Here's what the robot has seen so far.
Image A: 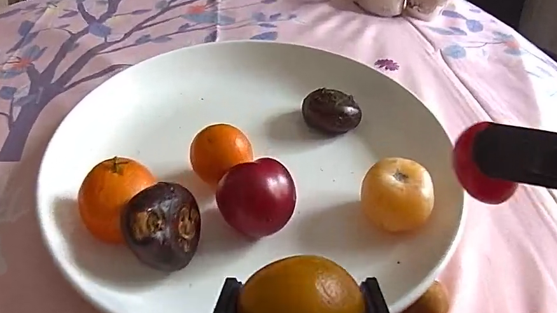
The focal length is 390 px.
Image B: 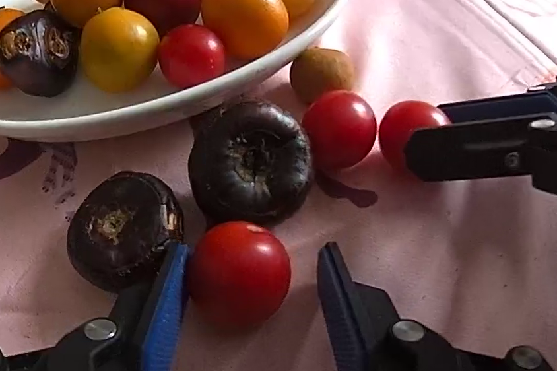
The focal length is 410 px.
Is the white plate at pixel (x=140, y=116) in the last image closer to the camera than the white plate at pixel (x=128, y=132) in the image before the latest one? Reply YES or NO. YES.
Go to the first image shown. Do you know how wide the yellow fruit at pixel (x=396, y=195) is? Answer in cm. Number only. 4.1
